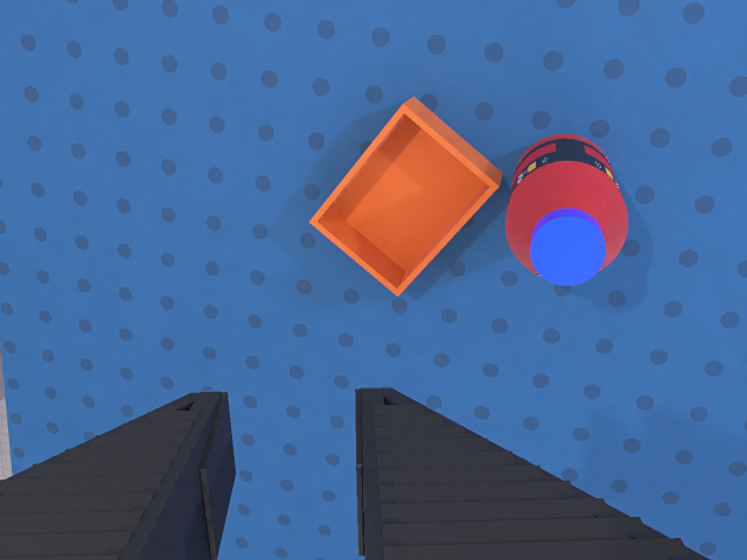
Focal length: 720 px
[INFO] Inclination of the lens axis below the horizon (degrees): 66°
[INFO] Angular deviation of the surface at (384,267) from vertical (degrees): 0°
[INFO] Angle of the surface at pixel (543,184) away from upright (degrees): 30°
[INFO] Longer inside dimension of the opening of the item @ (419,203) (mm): 81 millimetres
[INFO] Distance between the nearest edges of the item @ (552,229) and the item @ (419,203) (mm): 6 millimetres
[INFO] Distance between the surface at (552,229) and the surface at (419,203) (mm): 146 millimetres
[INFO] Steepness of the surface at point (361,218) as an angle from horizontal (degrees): 0°
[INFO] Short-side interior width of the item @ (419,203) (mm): 60 millimetres
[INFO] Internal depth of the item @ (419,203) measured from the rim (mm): 30 millimetres
